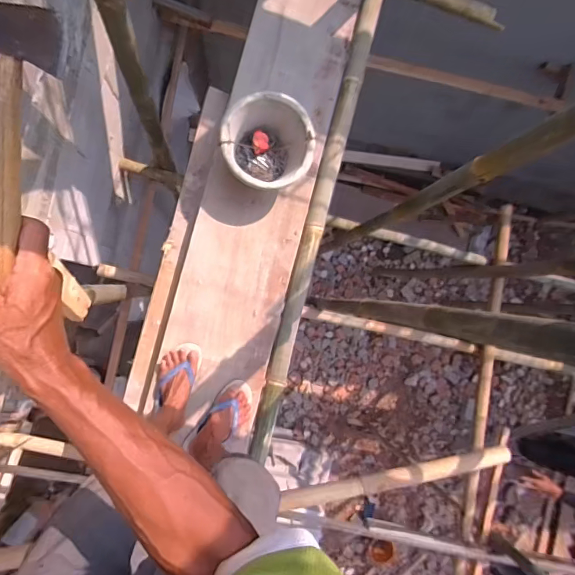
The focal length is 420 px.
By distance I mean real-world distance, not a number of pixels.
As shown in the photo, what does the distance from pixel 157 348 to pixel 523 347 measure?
98.5cm

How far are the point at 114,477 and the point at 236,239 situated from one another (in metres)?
0.986

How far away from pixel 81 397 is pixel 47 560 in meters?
0.326

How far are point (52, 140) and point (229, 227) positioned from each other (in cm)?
60.3

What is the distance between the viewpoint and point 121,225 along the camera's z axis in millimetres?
2143

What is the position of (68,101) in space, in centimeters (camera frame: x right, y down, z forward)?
(-70.4, -60.0, 135.7)

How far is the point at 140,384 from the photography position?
1.262 m

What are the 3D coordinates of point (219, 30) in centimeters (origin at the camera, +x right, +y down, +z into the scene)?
(-33.3, -125.5, 205.7)

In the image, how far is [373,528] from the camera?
206.1 cm

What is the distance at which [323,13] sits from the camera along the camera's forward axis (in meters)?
1.341

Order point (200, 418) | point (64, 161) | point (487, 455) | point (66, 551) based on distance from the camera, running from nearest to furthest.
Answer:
point (66, 551) < point (200, 418) < point (64, 161) < point (487, 455)

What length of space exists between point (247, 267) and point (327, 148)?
0.462m

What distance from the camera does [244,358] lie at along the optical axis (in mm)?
1276

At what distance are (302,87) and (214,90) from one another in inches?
11.26

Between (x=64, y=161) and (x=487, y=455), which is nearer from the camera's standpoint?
(x=64, y=161)

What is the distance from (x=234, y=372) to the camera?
4.153ft

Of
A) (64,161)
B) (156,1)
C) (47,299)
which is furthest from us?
(156,1)

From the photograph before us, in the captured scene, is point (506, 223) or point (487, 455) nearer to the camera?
point (487, 455)

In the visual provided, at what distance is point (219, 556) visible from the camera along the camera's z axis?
13.49 inches

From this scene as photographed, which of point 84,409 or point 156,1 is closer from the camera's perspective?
point 84,409

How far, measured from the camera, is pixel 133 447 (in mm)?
352

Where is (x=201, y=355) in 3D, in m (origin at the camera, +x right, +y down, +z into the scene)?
(-0.254, 0.201, 1.248)

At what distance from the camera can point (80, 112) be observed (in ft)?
4.671
